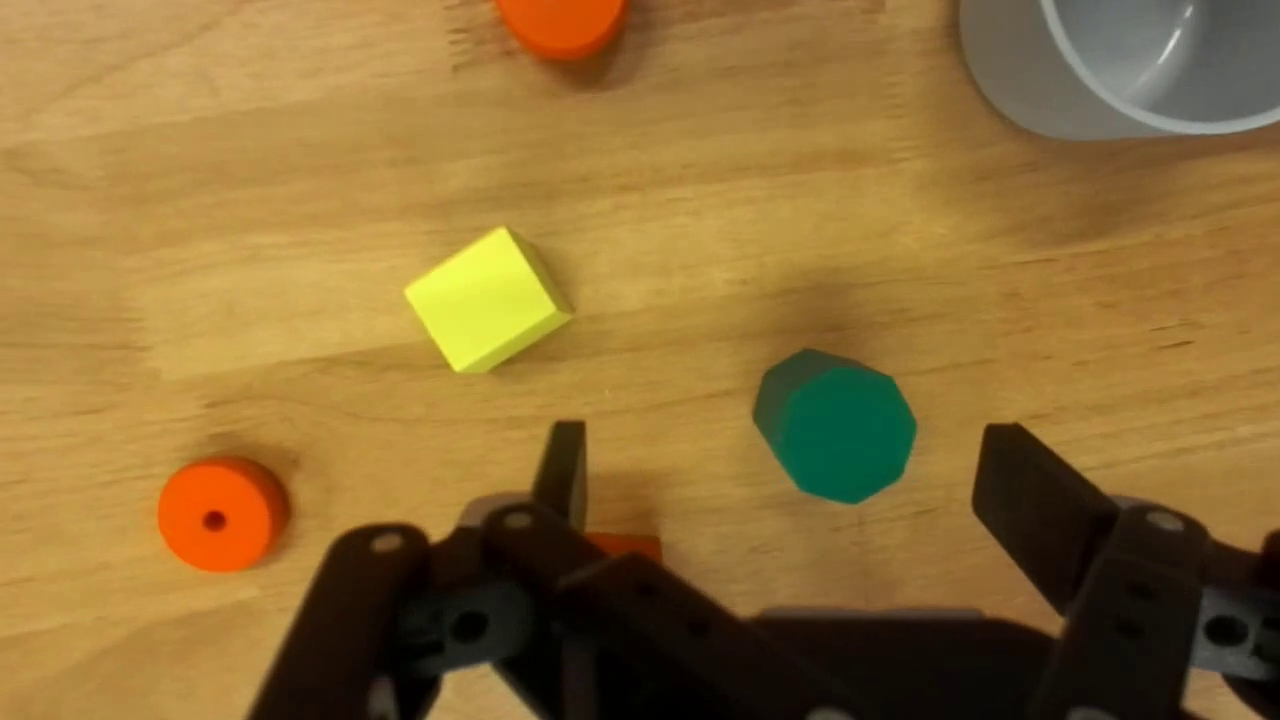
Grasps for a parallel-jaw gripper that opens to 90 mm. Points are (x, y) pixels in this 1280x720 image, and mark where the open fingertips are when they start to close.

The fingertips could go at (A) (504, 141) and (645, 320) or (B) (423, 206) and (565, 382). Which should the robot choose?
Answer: B

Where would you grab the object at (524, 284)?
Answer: [[418, 344], [574, 246]]

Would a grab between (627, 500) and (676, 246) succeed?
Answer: No

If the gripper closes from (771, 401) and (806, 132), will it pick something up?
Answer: No

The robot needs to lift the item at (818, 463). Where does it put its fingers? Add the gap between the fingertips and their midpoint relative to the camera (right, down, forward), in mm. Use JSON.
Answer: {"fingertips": [[751, 484], [887, 337]], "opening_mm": 61, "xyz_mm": [54, 15, 226]}

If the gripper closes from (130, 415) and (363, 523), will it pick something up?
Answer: No

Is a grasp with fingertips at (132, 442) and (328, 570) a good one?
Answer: Yes

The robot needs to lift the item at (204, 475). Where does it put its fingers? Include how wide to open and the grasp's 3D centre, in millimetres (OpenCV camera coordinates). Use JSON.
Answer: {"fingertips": [[172, 434], [287, 579]], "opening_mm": 59, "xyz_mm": [-132, 47, 236]}

